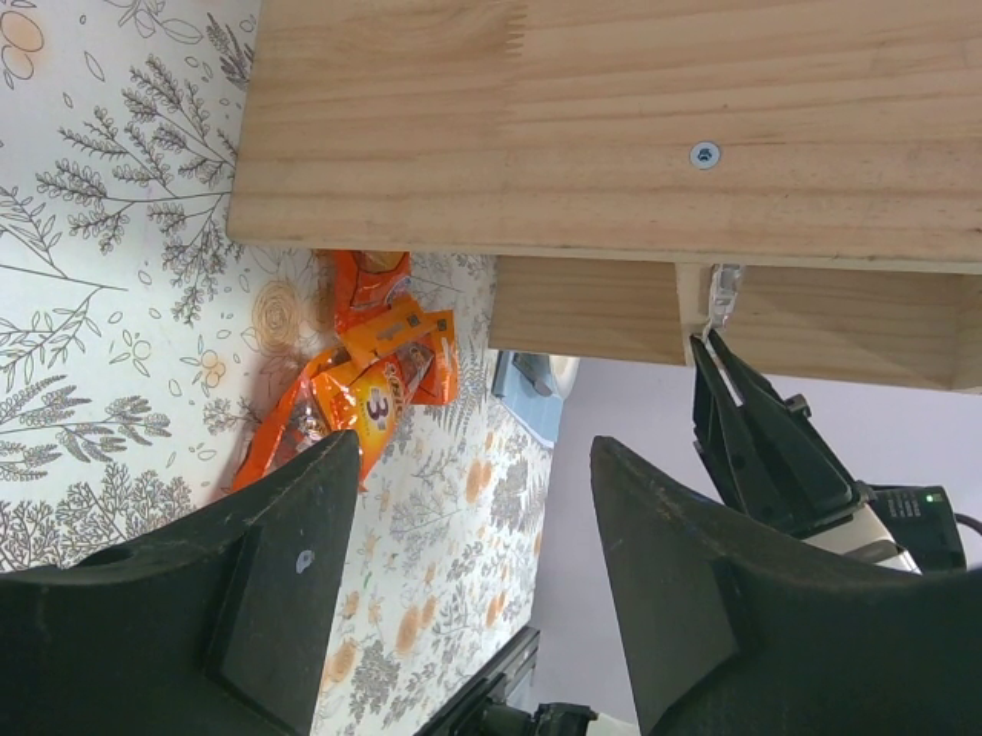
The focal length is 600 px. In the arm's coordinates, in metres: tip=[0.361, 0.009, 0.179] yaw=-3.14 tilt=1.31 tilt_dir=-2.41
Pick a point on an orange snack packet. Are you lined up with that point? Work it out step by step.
Orange snack packet: pixel (370, 276)
Spot straight below the gripper: (28, 395)
Gap right in the picture ≈ 0.183 m
Gap up in the picture ≈ 0.038 m
Picture right, in the arm's axes = (cos(yaw), sin(yaw)) = (cos(-3.14), sin(-3.14)) = (-1.000, -0.002)
Picture up, in the arm's axes = (-sin(yaw), cos(yaw)) = (0.002, -1.000)
Move = gap right × picture right + gap up × picture up = 0.183 × (-1.000, -0.002) + 0.038 × (0.002, -1.000) = (-0.183, -0.038) m
Target = tip + move = (0.361, 0.009) + (-0.183, -0.038) = (0.178, -0.029) m
Length of the move = √((-0.183)² + (-0.038)²) = 0.187 m
Lined up (within 0.02 m)? 0.187 ≥ 0.02, so no
